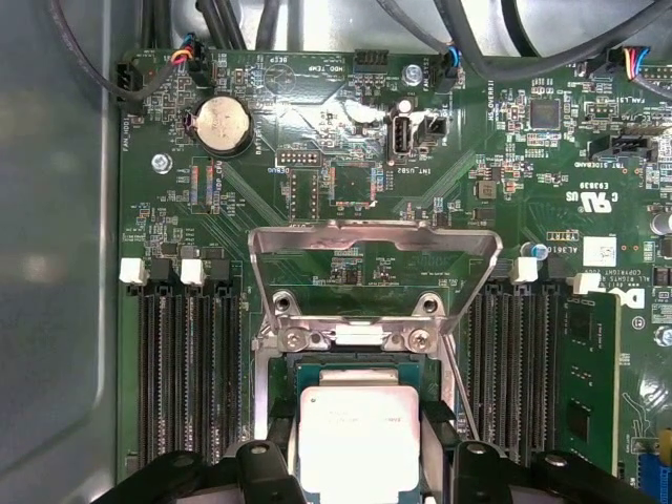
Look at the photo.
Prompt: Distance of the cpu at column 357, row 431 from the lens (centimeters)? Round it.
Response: 14 centimeters, roughly.

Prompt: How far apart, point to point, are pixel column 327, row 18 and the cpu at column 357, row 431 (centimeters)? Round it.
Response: Approximately 16 centimeters.

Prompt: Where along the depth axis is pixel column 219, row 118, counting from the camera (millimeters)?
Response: The camera is 153 millimeters from pixel column 219, row 118.

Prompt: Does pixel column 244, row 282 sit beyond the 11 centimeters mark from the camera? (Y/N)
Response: Y

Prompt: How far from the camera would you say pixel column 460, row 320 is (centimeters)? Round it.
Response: Depth: 16 centimeters.

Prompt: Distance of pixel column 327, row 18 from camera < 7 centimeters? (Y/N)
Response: N

